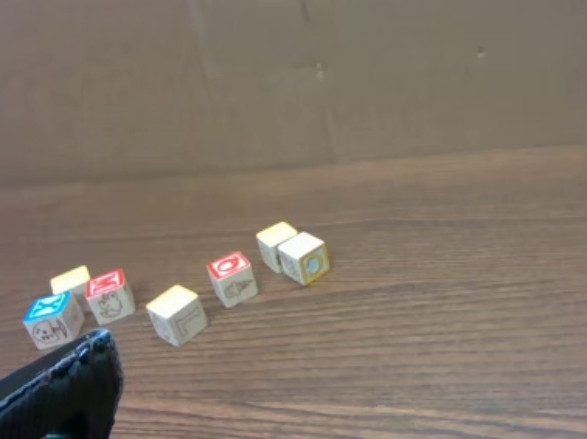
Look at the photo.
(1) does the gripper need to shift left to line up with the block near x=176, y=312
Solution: yep
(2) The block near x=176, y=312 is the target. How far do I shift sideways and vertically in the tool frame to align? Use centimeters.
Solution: left: 13.9 / down: 18.0
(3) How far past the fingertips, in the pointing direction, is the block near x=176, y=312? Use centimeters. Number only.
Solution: 22.6
